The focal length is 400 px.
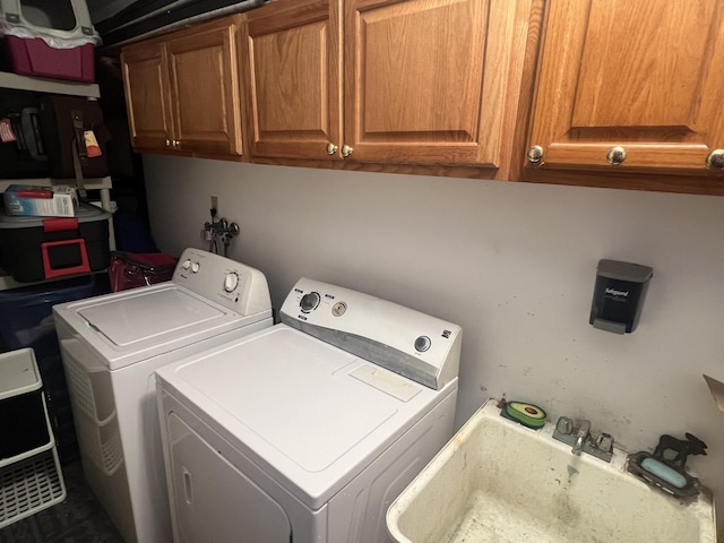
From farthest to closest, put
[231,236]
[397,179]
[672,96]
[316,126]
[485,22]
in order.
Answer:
[231,236] > [397,179] > [316,126] > [485,22] > [672,96]

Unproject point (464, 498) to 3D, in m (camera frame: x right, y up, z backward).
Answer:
(0.31, -0.69, -1.23)

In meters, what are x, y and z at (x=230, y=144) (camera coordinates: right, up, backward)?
(-0.46, 0.44, -1.41)

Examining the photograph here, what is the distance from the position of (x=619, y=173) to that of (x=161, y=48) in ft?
5.45

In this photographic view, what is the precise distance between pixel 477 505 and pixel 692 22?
129cm

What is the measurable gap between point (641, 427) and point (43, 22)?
9.67 ft

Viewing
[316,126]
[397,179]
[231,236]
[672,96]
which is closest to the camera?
[672,96]

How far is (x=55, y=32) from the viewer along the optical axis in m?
1.78

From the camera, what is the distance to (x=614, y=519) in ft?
3.52

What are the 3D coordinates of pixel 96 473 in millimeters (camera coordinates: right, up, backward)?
(-1154, -879, -1753)

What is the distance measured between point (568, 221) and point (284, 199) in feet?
3.95

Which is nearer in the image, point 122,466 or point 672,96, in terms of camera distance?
point 672,96

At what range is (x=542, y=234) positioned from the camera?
114 centimetres

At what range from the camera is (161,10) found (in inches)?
60.8

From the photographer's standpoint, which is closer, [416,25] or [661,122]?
[661,122]

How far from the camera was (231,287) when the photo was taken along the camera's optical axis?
1725 mm

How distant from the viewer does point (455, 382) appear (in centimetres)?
128

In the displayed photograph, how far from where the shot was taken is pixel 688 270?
0.95 m

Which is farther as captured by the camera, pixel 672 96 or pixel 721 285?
pixel 721 285

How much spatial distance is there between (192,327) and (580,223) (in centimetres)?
134

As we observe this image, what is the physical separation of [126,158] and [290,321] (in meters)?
1.85

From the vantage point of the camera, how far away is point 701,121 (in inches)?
24.0

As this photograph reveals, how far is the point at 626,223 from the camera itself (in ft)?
3.30
